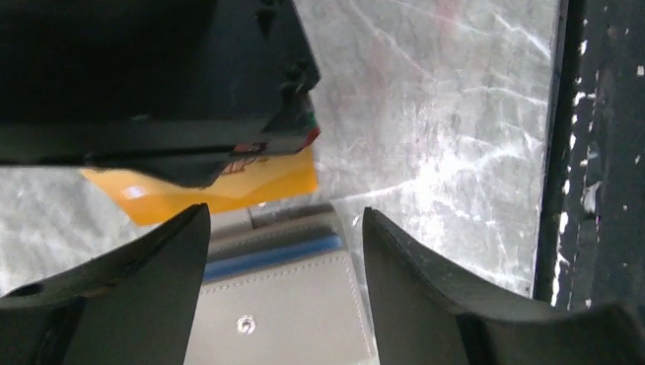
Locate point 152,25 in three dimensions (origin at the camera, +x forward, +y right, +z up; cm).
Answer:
(6.5, -2.7, 2.5)

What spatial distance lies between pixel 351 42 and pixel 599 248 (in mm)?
161

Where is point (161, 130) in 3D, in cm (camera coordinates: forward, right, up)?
(7.1, -2.7, 0.9)

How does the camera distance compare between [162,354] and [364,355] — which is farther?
[364,355]

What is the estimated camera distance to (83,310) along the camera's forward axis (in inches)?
2.44

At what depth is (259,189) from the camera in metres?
0.19

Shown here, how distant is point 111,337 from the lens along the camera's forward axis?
7.2 centimetres

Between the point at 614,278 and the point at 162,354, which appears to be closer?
the point at 162,354

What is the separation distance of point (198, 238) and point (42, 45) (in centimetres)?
8.2

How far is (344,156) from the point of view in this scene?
0.19 meters

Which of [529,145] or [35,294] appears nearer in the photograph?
[35,294]

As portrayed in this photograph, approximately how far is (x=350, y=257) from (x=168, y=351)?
0.11 m

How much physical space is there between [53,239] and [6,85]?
162 mm

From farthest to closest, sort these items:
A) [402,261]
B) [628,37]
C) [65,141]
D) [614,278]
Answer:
[614,278]
[628,37]
[402,261]
[65,141]

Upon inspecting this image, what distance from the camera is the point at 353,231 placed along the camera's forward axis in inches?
8.12

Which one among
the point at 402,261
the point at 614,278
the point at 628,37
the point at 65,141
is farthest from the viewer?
the point at 614,278

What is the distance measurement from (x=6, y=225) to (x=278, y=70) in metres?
0.18

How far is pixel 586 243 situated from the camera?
21.9 centimetres

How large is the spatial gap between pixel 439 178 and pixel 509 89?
0.05 meters

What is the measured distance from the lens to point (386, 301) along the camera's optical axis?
0.350 feet

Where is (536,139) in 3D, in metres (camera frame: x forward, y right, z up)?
(0.200, 0.099, 0.020)

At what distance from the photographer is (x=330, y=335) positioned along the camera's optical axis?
20.8 cm

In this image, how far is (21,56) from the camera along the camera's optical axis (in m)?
0.06
